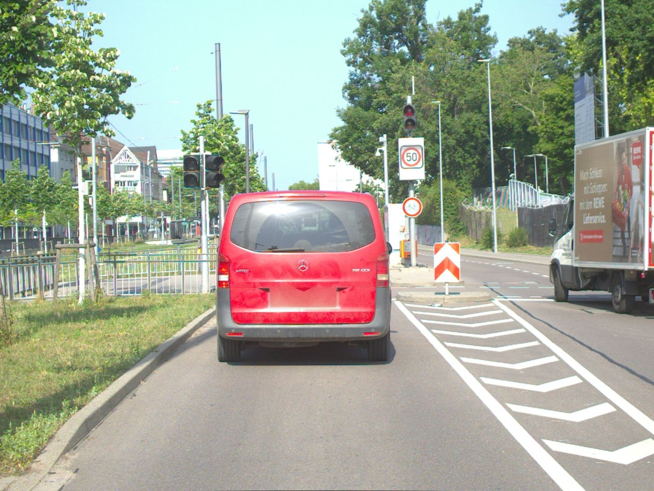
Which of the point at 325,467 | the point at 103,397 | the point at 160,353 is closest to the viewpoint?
the point at 325,467

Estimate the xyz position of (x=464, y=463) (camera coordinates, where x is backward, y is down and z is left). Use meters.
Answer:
(-8.94, 1.38, -0.87)

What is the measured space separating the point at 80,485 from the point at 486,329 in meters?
12.0

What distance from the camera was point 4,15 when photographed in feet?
56.0

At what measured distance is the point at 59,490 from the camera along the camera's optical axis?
8.14 meters

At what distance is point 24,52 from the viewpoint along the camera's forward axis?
1691 centimetres

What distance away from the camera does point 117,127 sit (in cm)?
2589

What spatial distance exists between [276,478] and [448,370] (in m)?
6.05

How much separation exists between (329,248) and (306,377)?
4.36ft

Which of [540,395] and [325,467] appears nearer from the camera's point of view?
[325,467]

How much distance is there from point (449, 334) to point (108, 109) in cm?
992

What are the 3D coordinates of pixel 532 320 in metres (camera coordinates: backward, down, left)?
(-21.08, 1.13, -3.09)

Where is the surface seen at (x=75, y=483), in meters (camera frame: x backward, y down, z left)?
(-8.31, 1.40, 1.49)

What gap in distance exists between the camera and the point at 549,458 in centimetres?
905

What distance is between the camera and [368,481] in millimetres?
8254

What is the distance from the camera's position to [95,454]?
30.6 ft

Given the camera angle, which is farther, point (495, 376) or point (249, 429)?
point (495, 376)

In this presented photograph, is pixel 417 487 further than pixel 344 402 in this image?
No

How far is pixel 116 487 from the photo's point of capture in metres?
8.19

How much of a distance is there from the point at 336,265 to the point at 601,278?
514 inches

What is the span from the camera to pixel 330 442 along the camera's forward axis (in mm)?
9746

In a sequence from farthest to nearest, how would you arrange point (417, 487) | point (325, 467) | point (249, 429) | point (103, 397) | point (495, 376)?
point (495, 376)
point (103, 397)
point (249, 429)
point (325, 467)
point (417, 487)

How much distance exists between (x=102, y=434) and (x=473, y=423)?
277cm
